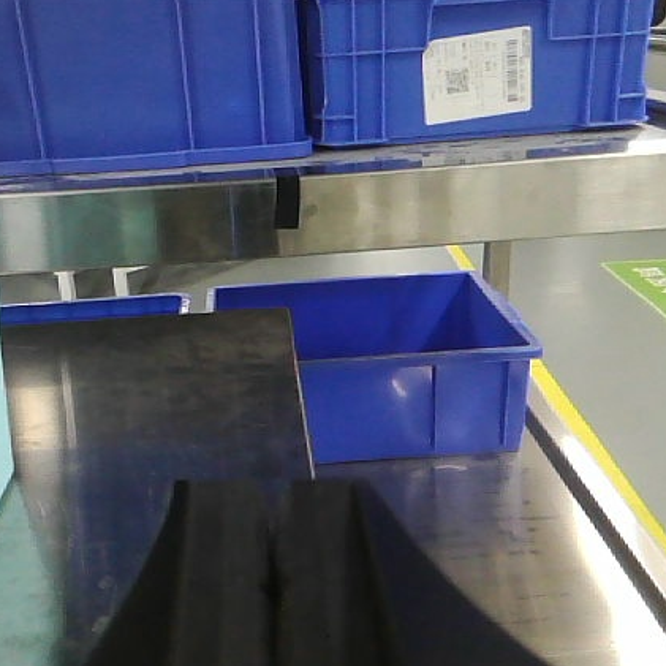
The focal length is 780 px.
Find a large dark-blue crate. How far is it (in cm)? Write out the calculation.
Pixel: (418, 52)
Opposite edges: (304, 56), (646, 56)
Span in pixels = 646 - 304 = 342 px
Physical span ~ 31.0 cm
Depth = focal length * physical span / span in pixels = 780 * 31.0 / 342 = 70.7 cm
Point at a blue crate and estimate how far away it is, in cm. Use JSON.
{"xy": [415, 361], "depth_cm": 106.7}
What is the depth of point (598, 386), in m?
2.062
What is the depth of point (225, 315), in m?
0.599
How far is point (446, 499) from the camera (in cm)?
105.2
